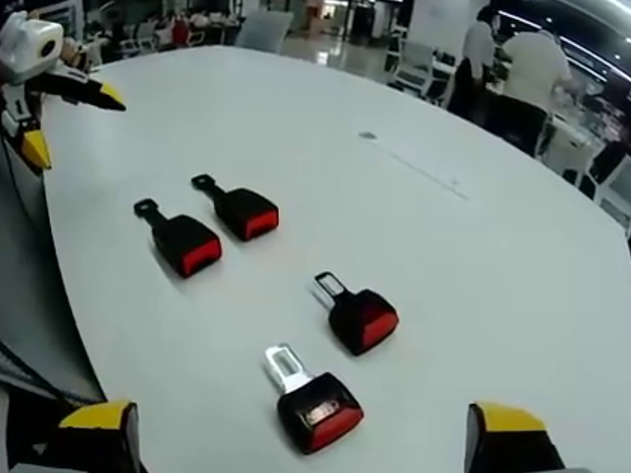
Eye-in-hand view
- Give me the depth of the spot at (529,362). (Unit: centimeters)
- 29.7 centimeters
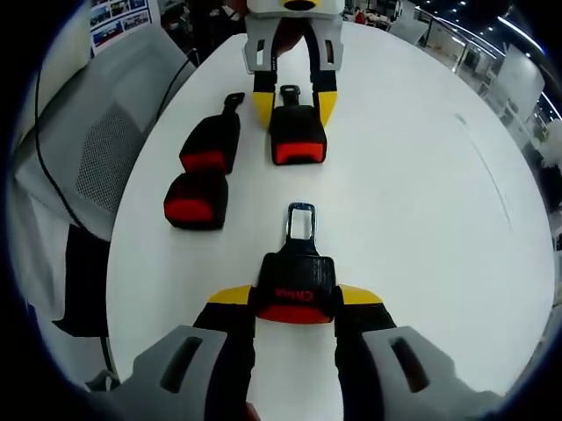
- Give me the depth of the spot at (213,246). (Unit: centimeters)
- 14.6 centimeters
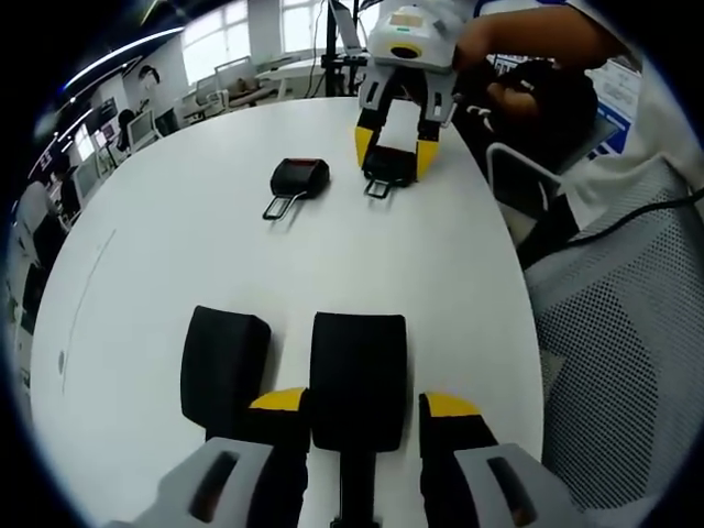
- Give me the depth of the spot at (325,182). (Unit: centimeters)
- 22.2 centimeters
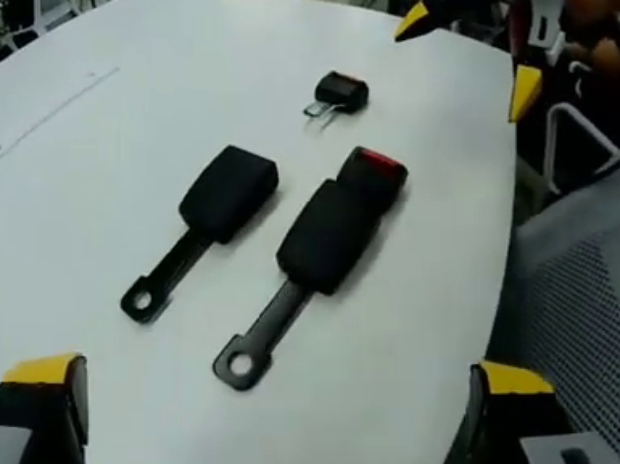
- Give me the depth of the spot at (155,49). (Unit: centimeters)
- 44.1 centimeters
